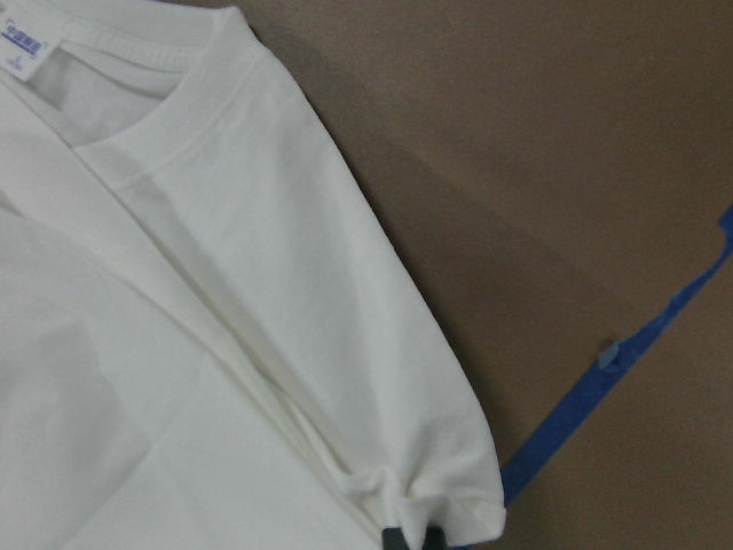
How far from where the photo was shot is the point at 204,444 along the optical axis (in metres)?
0.194

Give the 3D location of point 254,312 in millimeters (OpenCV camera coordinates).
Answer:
(-41, 14, 193)

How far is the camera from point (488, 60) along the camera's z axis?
19.2 centimetres

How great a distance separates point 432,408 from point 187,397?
9.5 centimetres

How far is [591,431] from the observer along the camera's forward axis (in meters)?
0.186

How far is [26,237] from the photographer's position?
0.215 meters

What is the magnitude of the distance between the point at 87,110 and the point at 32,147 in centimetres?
2.6

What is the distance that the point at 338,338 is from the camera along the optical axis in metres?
0.182

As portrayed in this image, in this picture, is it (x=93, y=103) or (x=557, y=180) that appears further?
(x=93, y=103)

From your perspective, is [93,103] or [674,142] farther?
[93,103]

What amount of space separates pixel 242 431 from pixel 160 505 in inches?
2.00

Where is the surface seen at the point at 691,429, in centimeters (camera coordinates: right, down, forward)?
(11.0, 5.3, 17.9)

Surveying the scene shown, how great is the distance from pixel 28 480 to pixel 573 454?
216 mm

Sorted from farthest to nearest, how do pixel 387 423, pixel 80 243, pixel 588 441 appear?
1. pixel 80 243
2. pixel 588 441
3. pixel 387 423

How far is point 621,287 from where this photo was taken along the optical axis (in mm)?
183

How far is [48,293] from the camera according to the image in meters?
0.214

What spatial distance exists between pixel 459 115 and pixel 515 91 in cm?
2.1

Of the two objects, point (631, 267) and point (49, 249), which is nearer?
point (631, 267)

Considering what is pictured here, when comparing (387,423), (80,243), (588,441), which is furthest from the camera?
(80,243)

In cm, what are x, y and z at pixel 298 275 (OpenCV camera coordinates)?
(-2.5, 0.1, 19.0)

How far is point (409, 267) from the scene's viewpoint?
200 mm

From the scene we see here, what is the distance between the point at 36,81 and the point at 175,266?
0.105 metres

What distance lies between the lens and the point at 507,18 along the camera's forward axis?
7.51 inches
